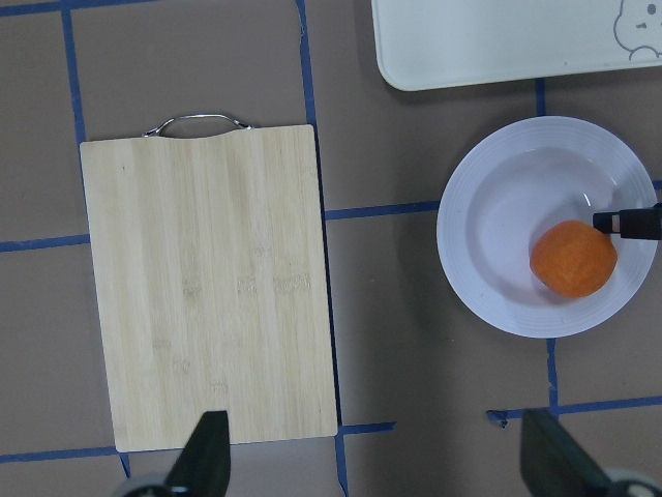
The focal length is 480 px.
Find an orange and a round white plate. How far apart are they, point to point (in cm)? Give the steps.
Orange: pixel (573, 258), depth ≈ 45.7 cm
Round white plate: pixel (543, 171), depth ≈ 49.6 cm
Gap in the image plane ≈ 9.0 cm
Depth gap = 49.6 − 45.7 = 3.9 cm
Distance = √(gap in the image plane² + depth gap²) = √(9.0² + 3.9²) = 9.8 cm
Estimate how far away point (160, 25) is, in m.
0.49
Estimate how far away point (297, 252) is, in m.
0.51
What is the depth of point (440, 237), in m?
0.48
